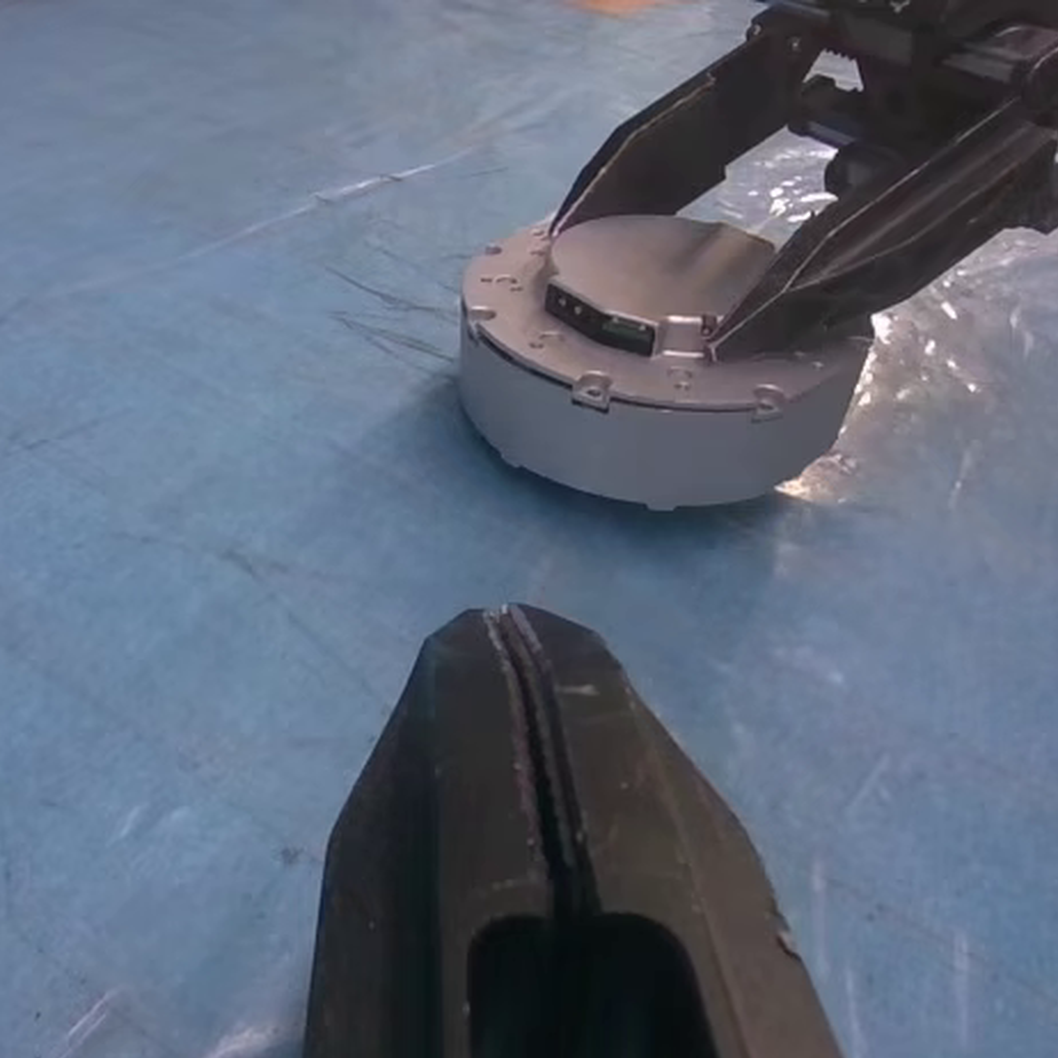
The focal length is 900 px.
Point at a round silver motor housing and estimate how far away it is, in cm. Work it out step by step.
Position in the image: (624, 413)
Edge pixels: (461, 356), (861, 369)
Size in pixels = sqrt((861 - 461)**2 + (369 - 356)**2) = 400 px
True size ~ 8.4 cm
Distance from the camera = focal length * true size / size in pixels = 900 * 8.4 / 400 = 18.9 cm
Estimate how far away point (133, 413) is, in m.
0.214
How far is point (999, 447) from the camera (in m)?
0.253
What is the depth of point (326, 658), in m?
0.166
